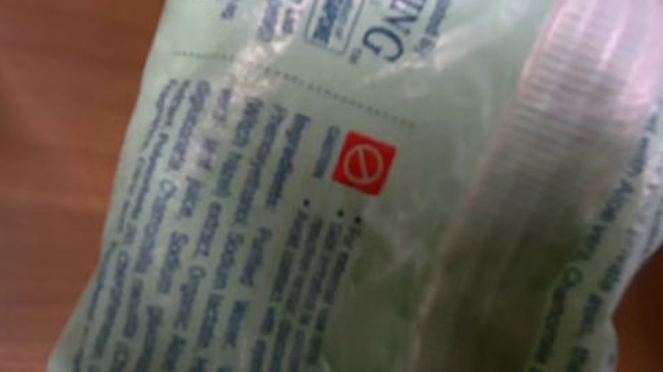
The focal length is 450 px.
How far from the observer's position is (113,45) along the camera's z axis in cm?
42.6

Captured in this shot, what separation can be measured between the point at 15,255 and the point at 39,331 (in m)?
0.070

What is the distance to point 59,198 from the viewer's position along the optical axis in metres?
0.384

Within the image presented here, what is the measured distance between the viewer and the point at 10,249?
0.360 metres

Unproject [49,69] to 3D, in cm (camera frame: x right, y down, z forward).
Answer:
(-26.4, -11.0, 39.4)

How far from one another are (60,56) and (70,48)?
0.012m

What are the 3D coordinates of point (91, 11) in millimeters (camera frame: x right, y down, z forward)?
(-238, -173, 419)

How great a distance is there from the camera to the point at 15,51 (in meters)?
0.381

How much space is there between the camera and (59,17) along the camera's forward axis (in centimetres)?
40.4

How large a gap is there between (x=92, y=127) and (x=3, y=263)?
0.469ft

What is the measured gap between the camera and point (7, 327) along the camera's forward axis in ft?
1.156

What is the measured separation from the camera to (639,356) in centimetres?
78.8

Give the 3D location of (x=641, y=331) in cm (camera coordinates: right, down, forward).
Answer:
(52.8, 25.0, 80.1)

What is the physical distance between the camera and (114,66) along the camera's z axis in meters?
0.424

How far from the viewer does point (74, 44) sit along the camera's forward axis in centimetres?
40.8

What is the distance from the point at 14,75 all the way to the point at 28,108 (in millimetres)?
32
